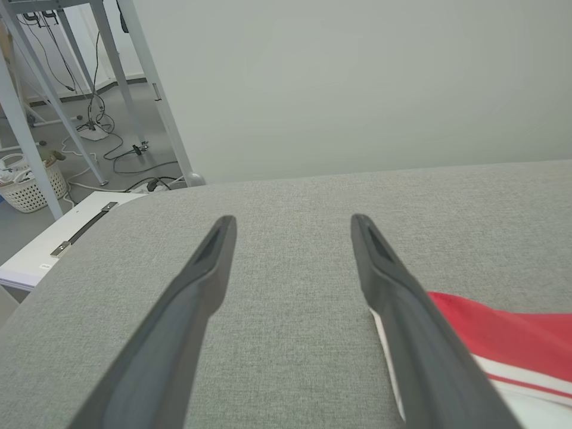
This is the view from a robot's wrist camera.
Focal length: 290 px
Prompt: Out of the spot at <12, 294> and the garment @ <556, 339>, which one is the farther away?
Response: The spot at <12, 294>

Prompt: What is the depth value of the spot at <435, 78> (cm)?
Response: 50.6 cm

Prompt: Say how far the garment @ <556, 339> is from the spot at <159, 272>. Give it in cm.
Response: 32.4 cm

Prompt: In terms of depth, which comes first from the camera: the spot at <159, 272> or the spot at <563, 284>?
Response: The spot at <563, 284>

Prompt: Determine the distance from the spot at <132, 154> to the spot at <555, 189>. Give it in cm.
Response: 161.3 cm

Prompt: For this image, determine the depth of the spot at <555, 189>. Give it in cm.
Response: 31.9 cm

